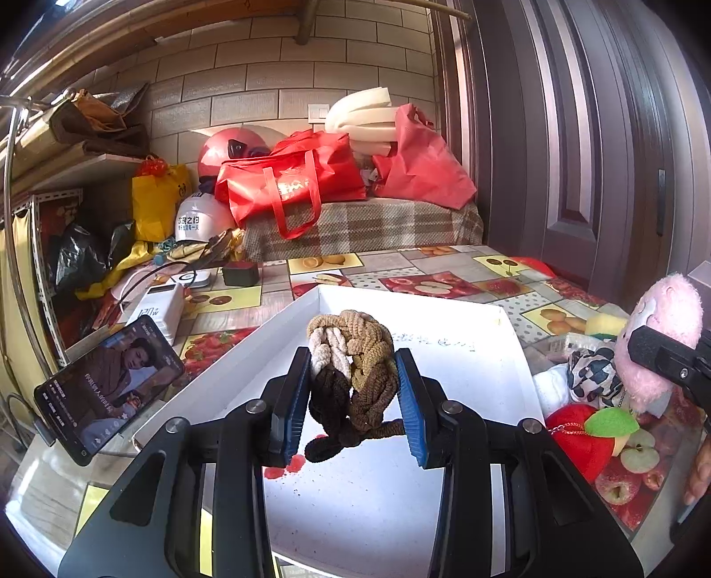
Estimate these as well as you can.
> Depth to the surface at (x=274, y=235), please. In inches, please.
28.2 inches or so.
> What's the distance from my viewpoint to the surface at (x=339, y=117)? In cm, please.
The depth is 71.9 centimetres.
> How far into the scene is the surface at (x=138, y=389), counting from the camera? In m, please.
Depth: 0.179 metres.
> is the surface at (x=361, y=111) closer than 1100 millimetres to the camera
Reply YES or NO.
YES
